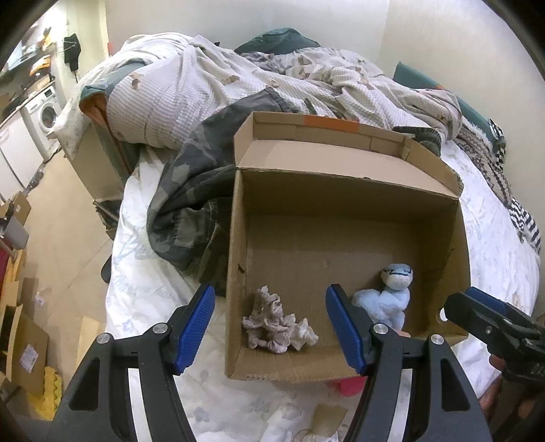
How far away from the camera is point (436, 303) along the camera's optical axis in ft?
0.717

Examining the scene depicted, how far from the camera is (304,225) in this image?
280 millimetres

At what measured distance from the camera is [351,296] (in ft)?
0.823

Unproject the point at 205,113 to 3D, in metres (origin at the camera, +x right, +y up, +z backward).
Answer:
(-0.127, 0.232, -0.352)

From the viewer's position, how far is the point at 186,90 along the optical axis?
1.102ft

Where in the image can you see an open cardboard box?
(235, 272)

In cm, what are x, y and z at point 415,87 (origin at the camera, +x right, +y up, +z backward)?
(92.7, 92.4, -85.6)

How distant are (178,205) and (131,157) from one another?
279mm

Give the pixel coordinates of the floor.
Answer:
(61, 238)

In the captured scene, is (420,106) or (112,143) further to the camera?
(420,106)

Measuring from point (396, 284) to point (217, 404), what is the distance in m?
0.252

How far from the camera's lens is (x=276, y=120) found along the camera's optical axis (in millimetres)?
312

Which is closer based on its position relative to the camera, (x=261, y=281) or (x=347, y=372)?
(x=347, y=372)

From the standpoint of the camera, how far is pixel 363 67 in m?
0.892

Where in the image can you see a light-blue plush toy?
(388, 292)

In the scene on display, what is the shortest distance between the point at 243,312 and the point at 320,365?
110 mm

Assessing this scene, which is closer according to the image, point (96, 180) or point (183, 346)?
point (183, 346)

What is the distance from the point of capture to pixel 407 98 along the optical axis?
0.574 m

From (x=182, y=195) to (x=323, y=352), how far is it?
0.264 m

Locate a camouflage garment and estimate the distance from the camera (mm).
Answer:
(190, 204), 268 mm

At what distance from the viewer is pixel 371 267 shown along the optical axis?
265 mm

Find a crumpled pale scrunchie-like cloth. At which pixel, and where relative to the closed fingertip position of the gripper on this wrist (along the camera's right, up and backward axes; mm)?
[275,321], offset (6, -62, -81)
